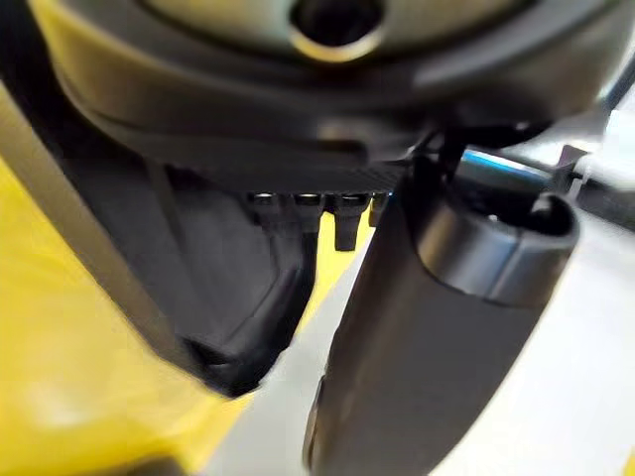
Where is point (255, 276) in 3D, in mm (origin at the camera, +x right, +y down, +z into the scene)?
(-41, 13, 158)

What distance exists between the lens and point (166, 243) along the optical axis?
10.3 centimetres

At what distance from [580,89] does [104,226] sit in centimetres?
10.9

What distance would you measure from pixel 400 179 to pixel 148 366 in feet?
0.510

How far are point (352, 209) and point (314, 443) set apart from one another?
0.081 m

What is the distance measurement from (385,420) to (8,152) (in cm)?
10.2

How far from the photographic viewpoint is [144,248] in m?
0.096

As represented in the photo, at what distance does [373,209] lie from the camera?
5.30 inches

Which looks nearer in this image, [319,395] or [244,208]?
[319,395]

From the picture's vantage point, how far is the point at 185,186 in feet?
0.337

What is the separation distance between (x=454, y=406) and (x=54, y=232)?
0.116 metres

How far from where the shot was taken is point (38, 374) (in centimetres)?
10.5

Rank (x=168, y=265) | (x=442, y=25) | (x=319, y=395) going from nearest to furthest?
(x=442, y=25), (x=319, y=395), (x=168, y=265)

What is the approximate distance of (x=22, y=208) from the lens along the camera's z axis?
0.081 metres

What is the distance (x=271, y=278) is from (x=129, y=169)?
0.315 ft

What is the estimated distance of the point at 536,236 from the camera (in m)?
0.044

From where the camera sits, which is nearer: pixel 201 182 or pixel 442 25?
pixel 442 25

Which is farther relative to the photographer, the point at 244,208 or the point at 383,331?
the point at 244,208

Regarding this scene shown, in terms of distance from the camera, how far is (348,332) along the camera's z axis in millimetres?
63

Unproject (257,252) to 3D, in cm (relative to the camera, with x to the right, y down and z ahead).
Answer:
(-3.8, 0.1, 15.3)

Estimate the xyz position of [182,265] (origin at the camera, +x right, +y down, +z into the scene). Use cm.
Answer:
(-5.7, 0.5, 11.3)

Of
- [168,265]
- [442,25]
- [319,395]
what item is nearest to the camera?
[442,25]

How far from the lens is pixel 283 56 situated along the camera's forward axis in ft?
0.146
